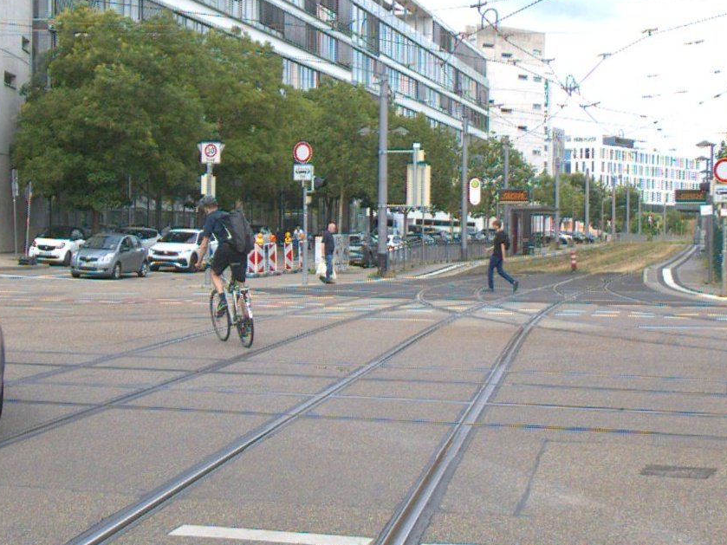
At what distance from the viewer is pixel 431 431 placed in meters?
11.0

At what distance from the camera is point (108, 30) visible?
59204mm

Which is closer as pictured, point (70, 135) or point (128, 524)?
point (128, 524)

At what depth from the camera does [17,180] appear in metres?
55.1

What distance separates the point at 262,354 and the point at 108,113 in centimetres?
4048

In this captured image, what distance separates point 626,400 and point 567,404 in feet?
2.07

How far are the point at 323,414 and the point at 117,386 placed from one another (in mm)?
2732

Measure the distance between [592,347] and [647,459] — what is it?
30.9ft

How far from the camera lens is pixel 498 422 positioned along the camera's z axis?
11.5m

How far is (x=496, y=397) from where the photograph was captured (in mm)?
13250

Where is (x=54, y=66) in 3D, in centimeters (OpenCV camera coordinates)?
(-1334, -850, 5951)

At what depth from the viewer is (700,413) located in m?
12.3

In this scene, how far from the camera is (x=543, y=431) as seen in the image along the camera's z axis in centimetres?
1099

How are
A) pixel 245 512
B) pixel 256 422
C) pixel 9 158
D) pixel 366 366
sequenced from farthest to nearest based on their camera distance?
pixel 9 158, pixel 366 366, pixel 256 422, pixel 245 512

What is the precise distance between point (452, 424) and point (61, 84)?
172 feet

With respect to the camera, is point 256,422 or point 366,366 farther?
point 366,366

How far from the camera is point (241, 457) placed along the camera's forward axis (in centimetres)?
953

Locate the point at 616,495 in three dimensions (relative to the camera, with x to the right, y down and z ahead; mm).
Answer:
(1466, 1230, 8275)

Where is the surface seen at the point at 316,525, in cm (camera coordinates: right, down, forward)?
(-25, 126, 732)

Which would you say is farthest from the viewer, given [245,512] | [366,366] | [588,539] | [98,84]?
[98,84]

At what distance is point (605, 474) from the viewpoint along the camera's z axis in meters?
9.12

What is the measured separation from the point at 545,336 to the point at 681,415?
880cm

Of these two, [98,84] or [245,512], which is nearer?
[245,512]
